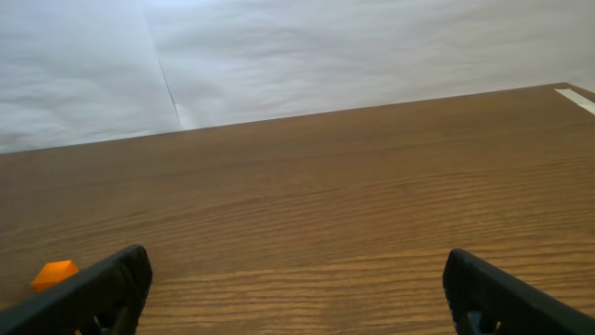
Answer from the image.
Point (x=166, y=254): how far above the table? 0.0 inches.
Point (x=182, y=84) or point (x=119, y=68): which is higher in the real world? Point (x=119, y=68).
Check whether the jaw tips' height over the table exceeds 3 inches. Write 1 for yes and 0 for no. 1.
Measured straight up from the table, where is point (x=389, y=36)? 5.3 inches.
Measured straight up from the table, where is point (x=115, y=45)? 7.1 inches.
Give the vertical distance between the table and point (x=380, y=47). 4.6 inches.
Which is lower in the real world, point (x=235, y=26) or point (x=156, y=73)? Point (x=156, y=73).
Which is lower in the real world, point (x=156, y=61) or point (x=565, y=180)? Point (x=565, y=180).
